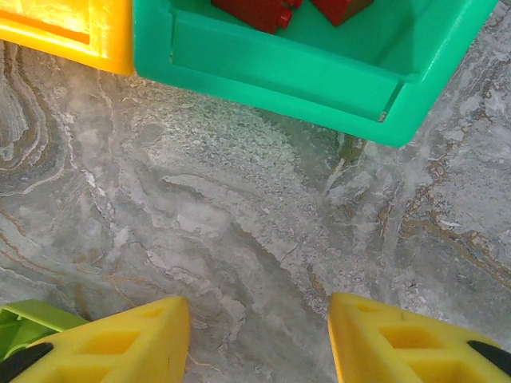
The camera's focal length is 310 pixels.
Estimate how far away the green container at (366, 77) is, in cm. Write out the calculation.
Real size ≈ 12.1 cm
Edge pixels: (138, 73), (452, 73)
Size in pixels = 452 − 138 = 314 px
Distance from the camera = focal length × real size / size in pixels = 310 × 12.1 / 314 = 11.9 cm
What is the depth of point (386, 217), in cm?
15.6
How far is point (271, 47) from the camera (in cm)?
11.8
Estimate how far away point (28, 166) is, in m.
0.145
